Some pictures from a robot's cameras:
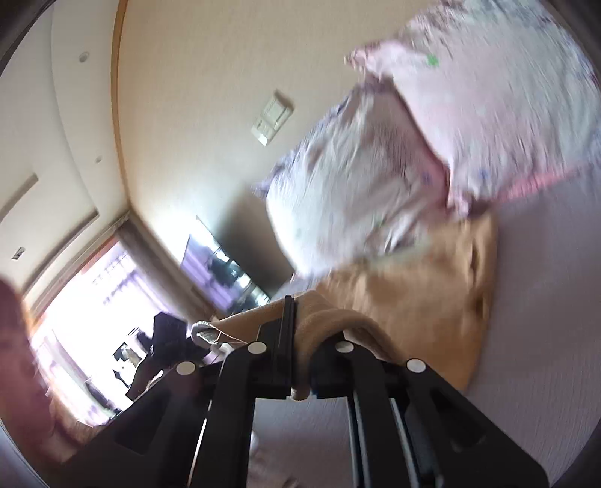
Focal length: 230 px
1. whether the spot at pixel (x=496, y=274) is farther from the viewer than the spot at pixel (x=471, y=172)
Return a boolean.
False
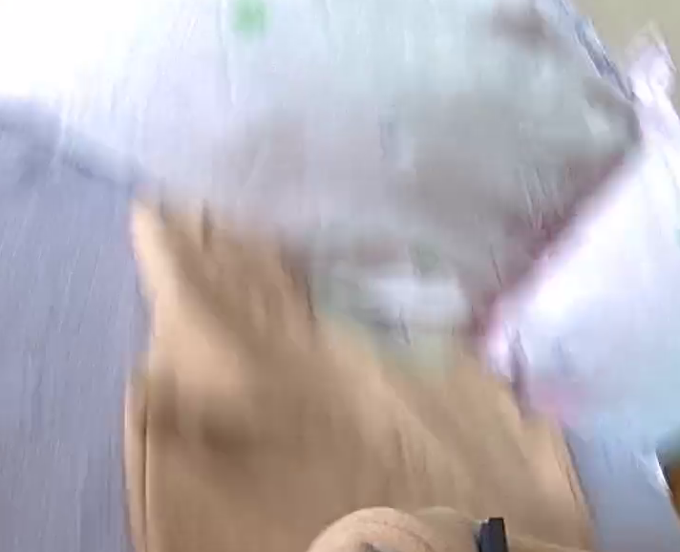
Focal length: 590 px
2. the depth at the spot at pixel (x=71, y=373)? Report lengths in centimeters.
About 24.3 cm.
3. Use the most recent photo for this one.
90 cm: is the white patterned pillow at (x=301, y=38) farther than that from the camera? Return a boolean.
False
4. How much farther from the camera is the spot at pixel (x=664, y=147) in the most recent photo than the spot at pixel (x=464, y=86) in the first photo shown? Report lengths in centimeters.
38.7 cm.
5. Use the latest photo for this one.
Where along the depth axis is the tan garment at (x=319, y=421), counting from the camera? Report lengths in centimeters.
About 32.7 cm.
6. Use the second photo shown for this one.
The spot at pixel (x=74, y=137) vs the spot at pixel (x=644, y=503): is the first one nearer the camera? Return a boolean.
True
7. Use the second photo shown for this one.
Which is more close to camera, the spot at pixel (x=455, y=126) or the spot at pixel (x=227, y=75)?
The spot at pixel (x=227, y=75).
